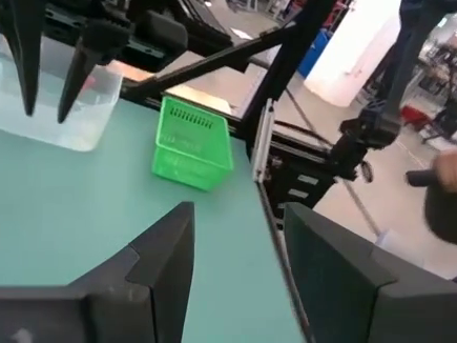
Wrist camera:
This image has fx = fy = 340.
**Question:** Align with the green basket located at (189,168): left or right? Answer in JSON.
**Answer:** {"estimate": "left"}

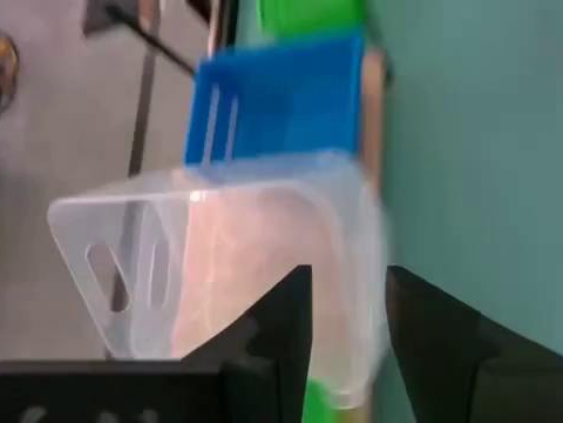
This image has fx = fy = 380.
**Question:** Align with the blue basket located at (277,100): left or right? Answer in JSON.
**Answer:** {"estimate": "left"}

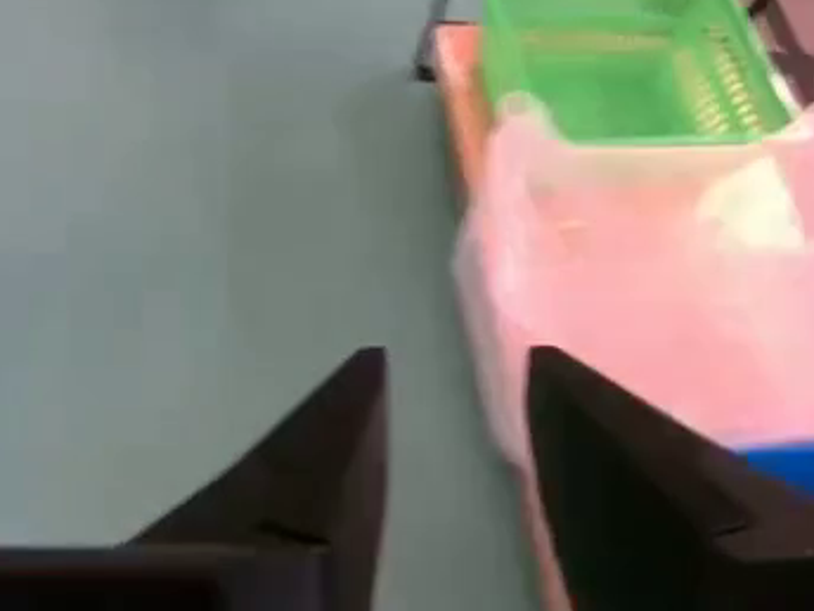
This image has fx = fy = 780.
**Question:** Align with the green basket located at (630,48): left or right? Answer in JSON.
**Answer:** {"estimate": "right"}

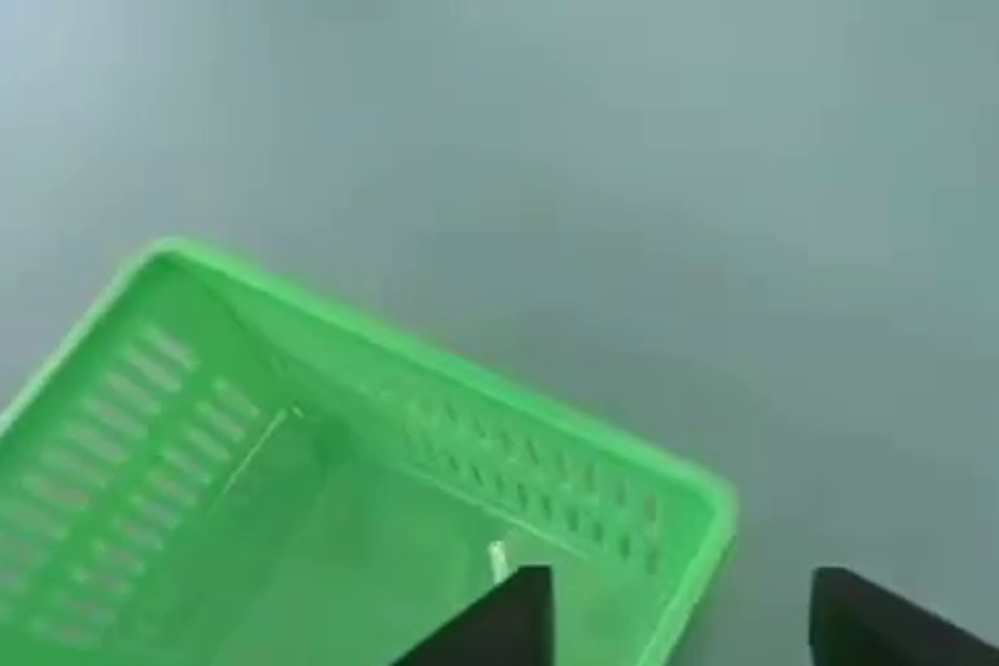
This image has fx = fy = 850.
**Question:** Align with the green basket located at (264,482): left or right? Answer in JSON.
**Answer:** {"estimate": "left"}

